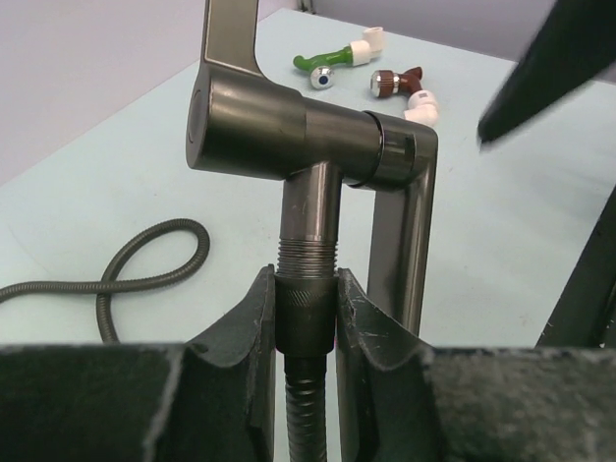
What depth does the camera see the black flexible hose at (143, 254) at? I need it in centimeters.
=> The camera is 45.6 centimeters from the black flexible hose at (143, 254).
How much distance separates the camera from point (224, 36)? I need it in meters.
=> It's about 0.121 meters away.
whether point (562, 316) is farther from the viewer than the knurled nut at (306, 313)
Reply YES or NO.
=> YES.
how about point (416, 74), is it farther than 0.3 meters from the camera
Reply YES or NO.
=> YES.
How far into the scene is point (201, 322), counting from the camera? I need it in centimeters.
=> Maybe 38.7 centimeters.
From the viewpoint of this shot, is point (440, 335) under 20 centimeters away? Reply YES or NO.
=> NO.
